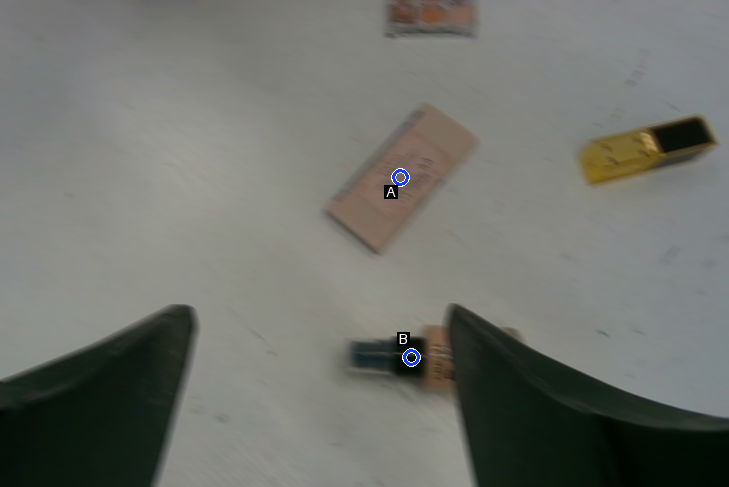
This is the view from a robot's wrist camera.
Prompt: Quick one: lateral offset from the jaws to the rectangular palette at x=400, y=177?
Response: 4.5 centimeters right.

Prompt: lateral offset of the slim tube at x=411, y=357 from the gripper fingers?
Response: 4.5 centimeters right.

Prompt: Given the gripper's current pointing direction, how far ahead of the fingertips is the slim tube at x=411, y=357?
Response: 4.6 centimeters.

